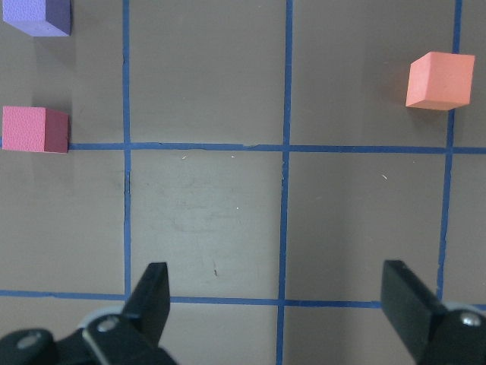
Operator: If a robot sorting these two by position mixed up its rule and ordered them right-to-left instead of left-to-right, which comes first, the reddish-pink block at 33,129 or the orange block at 441,76?
Robot: the orange block
Operator: From which side of the photo should a sideways-moving cover start so that the reddish-pink block at 33,129 stays visible longer than the orange block at 441,76, left or right?
Robot: right
